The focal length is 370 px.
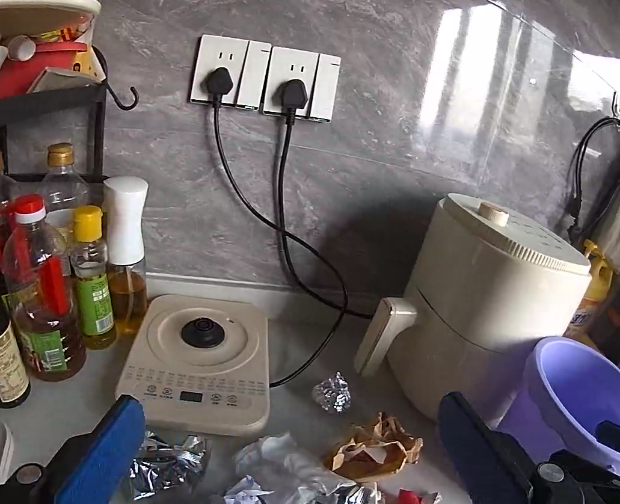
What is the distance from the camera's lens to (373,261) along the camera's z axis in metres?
0.565

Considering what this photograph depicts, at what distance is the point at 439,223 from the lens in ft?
1.425

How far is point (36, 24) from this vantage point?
6.02 inches

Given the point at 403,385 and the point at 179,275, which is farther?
the point at 179,275

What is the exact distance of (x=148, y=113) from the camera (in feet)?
1.351

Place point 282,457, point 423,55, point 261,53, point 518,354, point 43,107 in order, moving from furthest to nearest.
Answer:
point 423,55
point 261,53
point 518,354
point 282,457
point 43,107

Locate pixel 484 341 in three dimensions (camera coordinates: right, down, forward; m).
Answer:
(0.191, 0.092, 0.363)

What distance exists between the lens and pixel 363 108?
0.459 metres

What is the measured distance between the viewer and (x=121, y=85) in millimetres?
387

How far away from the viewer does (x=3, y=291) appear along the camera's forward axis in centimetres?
30.0

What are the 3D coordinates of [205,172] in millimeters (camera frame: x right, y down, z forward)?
(-133, -106, 462)

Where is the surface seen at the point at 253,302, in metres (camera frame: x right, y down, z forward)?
(-0.084, 0.075, 0.544)

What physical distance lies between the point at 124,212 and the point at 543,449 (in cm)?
50.8

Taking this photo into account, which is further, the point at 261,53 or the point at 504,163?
the point at 504,163

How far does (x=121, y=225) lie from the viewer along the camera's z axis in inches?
15.47

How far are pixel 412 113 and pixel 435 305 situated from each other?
0.258 meters

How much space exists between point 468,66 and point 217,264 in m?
0.466

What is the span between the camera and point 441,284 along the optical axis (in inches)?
16.17

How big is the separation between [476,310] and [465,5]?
418mm

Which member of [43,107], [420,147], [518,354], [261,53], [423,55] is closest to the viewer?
[43,107]

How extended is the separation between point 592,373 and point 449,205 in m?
0.288

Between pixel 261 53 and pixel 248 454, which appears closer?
pixel 248 454

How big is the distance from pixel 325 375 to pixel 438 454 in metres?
0.183
